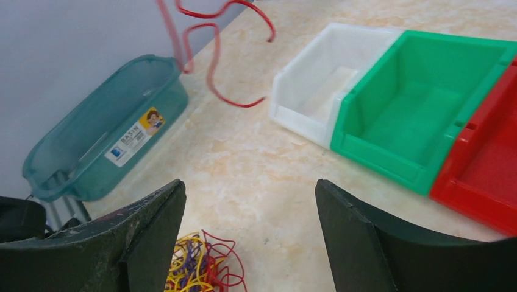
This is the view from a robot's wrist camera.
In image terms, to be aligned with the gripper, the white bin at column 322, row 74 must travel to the left.
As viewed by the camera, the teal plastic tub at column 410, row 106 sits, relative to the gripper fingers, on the right.
